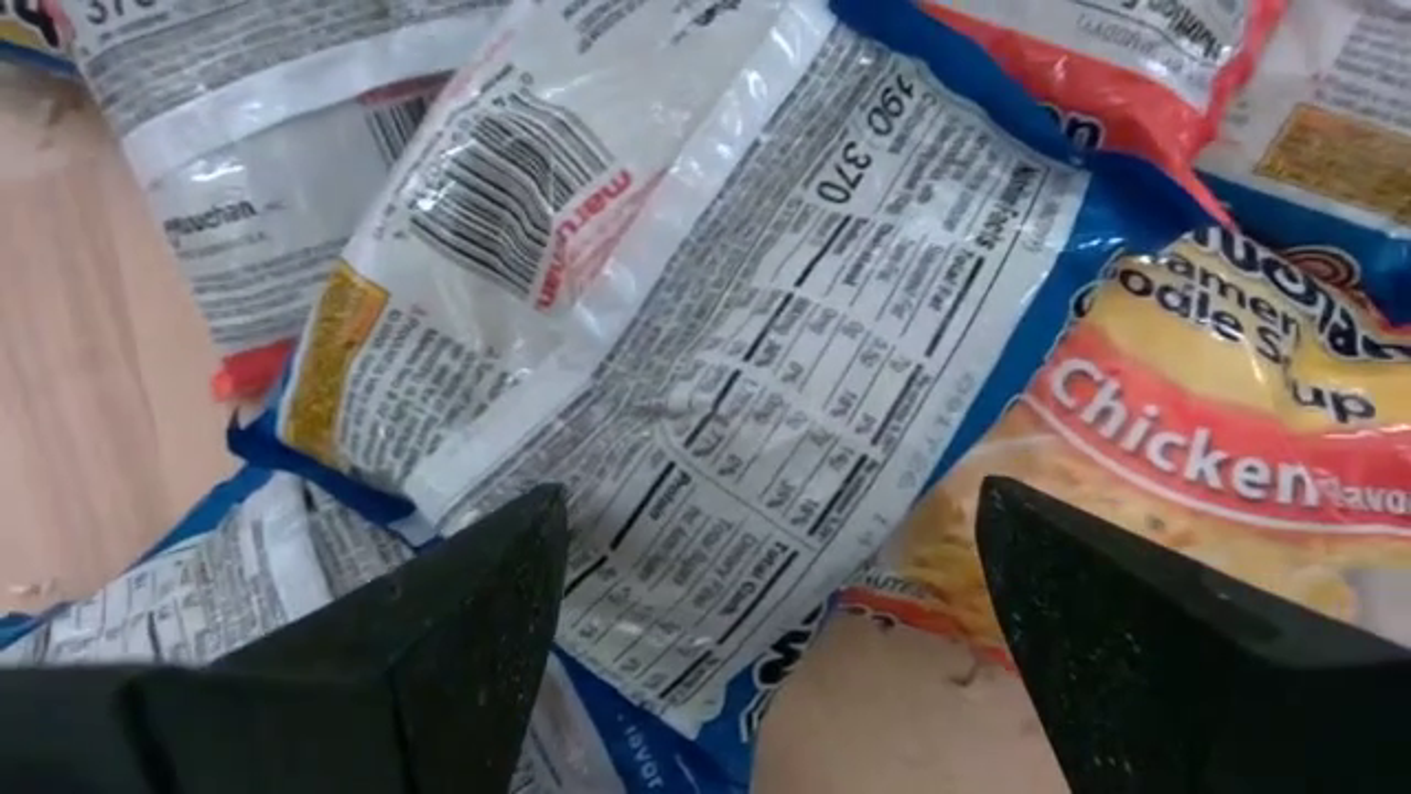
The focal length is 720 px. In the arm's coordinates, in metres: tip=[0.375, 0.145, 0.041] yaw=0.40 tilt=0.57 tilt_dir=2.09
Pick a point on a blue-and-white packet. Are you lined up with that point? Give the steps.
Blue-and-white packet: pixel (728, 376)
Where the gripper would land: (774, 521)
Error right in the image ≈ -0.006 m
Error up in the image ≈ 0.019 m
Image right, in the arm's axes = (cos(yaw), sin(yaw)) = (cos(0.40), sin(0.40)) = (0.921, 0.389)
Image up, in the arm's axes = (-sin(yaw), cos(yaw)) = (-0.389, 0.921)
Move = error right × image right + error up × image up = -0.006 × (0.921, 0.389) + 0.019 × (-0.389, 0.921) = (-0.013, 0.015) m
Target = tip + move = (0.375, 0.145) + (-0.013, 0.015) = (0.362, 0.160) m
Length of the move = √((-0.013)² + 0.015²) = 0.01985 m
Lined up (within 0.02 m)? 0.01985 < 0.02, so yes
